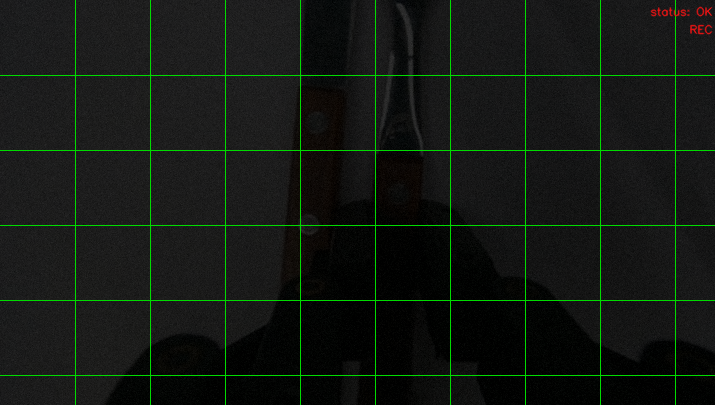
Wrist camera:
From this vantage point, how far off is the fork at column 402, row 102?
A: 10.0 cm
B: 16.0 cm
A
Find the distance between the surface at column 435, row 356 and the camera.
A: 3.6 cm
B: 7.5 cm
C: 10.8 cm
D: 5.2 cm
C
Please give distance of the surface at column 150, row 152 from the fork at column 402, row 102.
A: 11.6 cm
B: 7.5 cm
B
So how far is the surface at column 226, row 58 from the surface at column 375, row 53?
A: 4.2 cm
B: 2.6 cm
A
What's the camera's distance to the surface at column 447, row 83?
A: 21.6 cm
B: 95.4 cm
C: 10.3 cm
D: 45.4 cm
C
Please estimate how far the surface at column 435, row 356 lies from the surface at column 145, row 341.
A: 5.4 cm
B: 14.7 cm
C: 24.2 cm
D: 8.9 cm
D
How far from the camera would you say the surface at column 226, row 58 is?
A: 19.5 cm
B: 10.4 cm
B
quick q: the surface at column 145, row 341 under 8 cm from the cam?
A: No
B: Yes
A
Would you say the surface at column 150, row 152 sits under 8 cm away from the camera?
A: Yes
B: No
B
